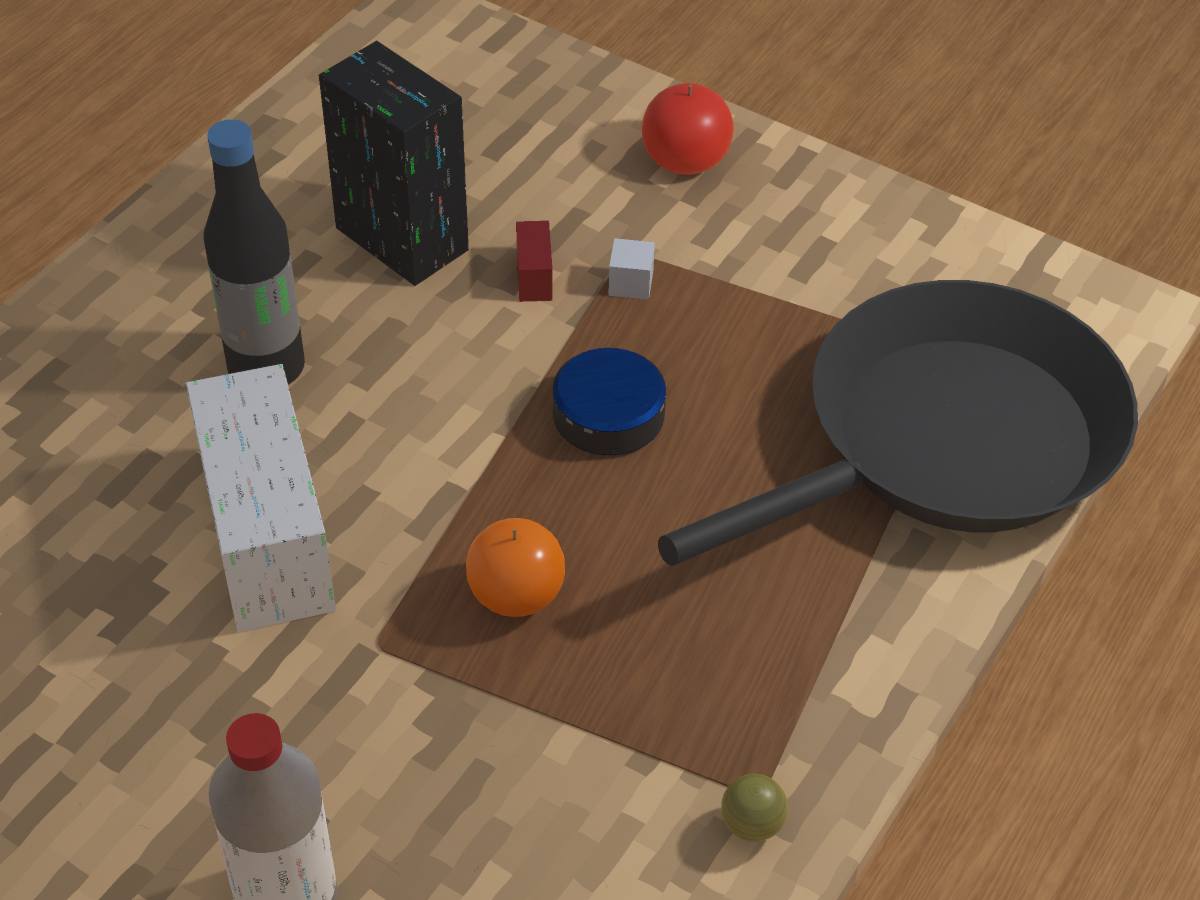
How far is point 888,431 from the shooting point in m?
1.521

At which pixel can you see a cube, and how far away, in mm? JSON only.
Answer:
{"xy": [631, 268], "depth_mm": 1590}

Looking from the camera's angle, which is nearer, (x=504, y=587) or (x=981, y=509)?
(x=504, y=587)

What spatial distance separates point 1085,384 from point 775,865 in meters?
0.479

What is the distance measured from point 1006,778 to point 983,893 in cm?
15.0

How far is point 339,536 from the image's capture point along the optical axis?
145.4cm

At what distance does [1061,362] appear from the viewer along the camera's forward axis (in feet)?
5.100

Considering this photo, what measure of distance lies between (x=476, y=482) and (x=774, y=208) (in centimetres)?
38.5

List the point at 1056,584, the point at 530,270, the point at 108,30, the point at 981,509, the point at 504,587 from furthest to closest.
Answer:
the point at 108,30 > the point at 1056,584 > the point at 530,270 > the point at 981,509 > the point at 504,587

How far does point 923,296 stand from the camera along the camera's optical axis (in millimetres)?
1569

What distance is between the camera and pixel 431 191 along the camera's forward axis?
5.140 ft

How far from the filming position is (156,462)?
4.911ft

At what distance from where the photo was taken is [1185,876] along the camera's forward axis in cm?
218.4

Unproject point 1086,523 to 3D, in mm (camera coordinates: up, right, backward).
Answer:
(-91, 604, -2503)

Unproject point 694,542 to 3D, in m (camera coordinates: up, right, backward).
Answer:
(-0.063, 0.064, -1.364)

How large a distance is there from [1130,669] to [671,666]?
3.736ft

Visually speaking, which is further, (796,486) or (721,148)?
(721,148)

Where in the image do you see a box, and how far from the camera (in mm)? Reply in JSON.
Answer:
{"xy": [396, 161], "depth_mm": 1531}

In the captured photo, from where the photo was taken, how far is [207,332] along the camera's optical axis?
1585mm
